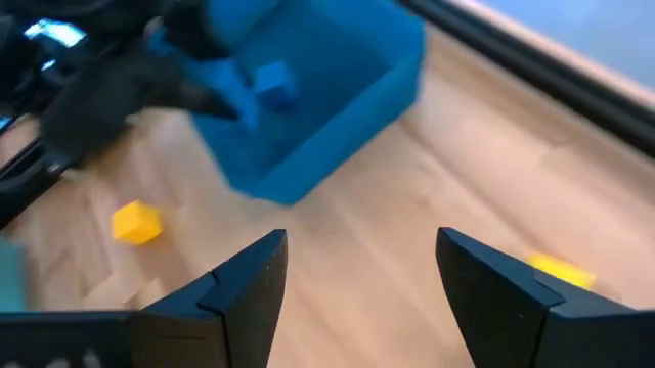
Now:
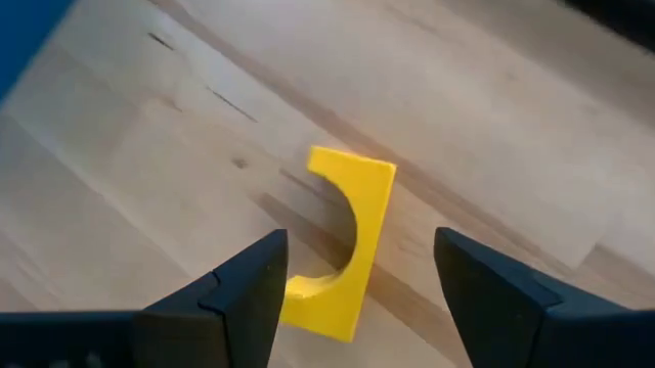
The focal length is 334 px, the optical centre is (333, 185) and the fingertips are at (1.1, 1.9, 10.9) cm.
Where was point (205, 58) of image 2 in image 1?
[451, 184]
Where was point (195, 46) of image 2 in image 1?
[446, 176]
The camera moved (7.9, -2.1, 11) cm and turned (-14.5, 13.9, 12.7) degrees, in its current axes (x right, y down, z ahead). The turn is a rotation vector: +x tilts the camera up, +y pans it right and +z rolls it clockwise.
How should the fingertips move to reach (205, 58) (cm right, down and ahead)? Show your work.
In image 1: (451, 184)
Lens distortion: small
Without the rotation = (451, 184) rotated by (14.5, -13.9, -12.7) degrees = (356, 83)
Disparity in x = 356 - 205 = 151 px
Pixels from centre = 356 - 333 = 23 px
Depth = (focal length × move right - pixels from centre × move ahead) / disparity = (334 × 7.9 - 23 × 11) / 151 = (2638.6 - 253) / 151 = 2385.6 / 151 = 15.8 cm
Right of the camera = (x - centre x) × depth / focal length = (205 - 333) × 15.8 / 334 = -6.1 cm
Down from the camera = (y - centre y) × depth / focal length = (58 - 185) × 15.8 / 334 = -6.0 cm
From the fingertips = (right, down, depth) - fingertips = (-6.1, -6.0, 15.8) - (1.1, 1.9, 10.9) = (-7.2, -7.9, 4.9) cm
Between the fingers? no
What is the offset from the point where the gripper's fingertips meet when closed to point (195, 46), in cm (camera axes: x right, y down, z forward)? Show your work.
In image 1: (446, 176)
Lens distortion: small
Without the rotation = (446, 176) rotated by (14.5, -13.9, -12.7) degrees = (350, 76)
Disparity in x = 350 - 195 = 155 px
Pixels from centre = 350 - 333 = 17 px
Depth = (focal length × move right - pixels from centre × move ahead) / disparity = (334 × 7.9 - 17 × 11) / 155 = (2638.6 - 187) / 155 = 2451.6 / 155 = 15.8 cm
Right of the camera = (x - centre x) × depth / focal length = (195 - 333) × 15.8 / 334 = -6.5 cm
Down from the camera = (y - centre y) × depth / focal length = (46 - 185) × 15.8 / 334 = -6.6 cm
From the fingertips = (right, down, depth) - fingertips = (-6.5, -6.6, 15.8) - (1.1, 1.9, 10.9) = (-7.6, -8.5, 4.9) cm
Between the fingers? no
